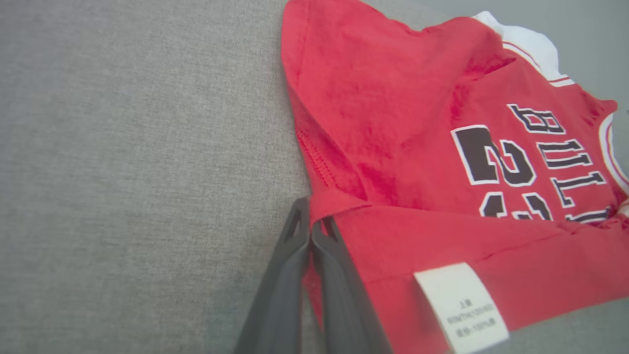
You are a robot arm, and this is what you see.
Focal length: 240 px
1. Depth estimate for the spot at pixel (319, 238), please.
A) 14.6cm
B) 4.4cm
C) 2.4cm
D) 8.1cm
D
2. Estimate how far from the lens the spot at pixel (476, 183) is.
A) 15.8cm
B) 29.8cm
A
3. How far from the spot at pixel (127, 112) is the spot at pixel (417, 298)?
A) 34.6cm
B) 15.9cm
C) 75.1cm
B
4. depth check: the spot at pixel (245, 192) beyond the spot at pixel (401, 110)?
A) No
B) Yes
A
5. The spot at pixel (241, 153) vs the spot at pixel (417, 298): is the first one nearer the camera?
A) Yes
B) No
B
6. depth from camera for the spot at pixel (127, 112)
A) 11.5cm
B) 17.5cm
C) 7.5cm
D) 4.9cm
A
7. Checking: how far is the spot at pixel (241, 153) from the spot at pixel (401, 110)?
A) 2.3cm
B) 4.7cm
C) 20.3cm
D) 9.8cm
D
